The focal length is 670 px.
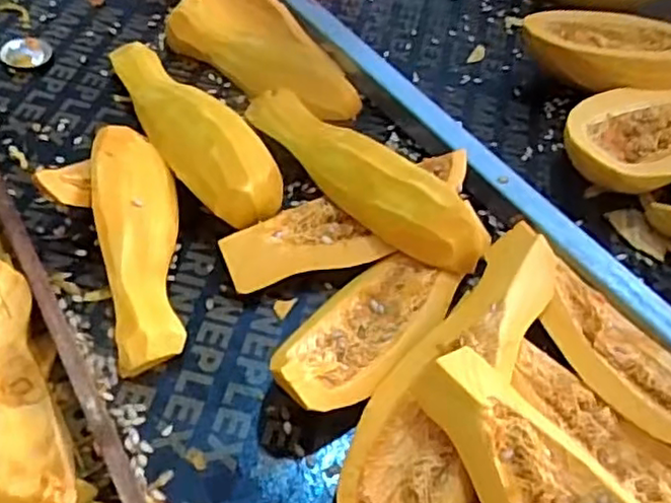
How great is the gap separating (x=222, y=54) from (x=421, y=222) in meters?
0.408

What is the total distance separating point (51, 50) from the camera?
93.7 cm

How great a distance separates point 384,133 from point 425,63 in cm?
17.1

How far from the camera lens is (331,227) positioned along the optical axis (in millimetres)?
726

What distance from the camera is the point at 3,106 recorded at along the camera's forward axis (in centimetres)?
85.8

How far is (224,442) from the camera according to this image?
24.46 inches

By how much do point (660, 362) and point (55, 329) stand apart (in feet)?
1.918

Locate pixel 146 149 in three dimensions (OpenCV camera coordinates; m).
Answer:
(-0.208, -0.112, 0.743)

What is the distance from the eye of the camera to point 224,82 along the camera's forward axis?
0.943 m

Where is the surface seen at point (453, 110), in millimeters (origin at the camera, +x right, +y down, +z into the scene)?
(167, -200, 953)

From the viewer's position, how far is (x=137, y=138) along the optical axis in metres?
0.752

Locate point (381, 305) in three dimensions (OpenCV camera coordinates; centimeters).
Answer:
(4.7, 5.6, 69.2)

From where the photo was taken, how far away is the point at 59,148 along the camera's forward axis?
0.827 metres

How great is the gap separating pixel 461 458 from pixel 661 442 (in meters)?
0.194

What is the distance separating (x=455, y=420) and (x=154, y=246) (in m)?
0.346

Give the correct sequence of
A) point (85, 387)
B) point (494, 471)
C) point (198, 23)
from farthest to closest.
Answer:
point (198, 23), point (85, 387), point (494, 471)

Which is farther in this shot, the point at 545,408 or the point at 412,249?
the point at 412,249

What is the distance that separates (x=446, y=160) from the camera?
78.5 cm

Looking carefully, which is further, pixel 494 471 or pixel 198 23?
pixel 198 23

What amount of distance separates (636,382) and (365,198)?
326 mm

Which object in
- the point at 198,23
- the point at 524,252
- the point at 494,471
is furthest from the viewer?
the point at 198,23

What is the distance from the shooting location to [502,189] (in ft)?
2.629
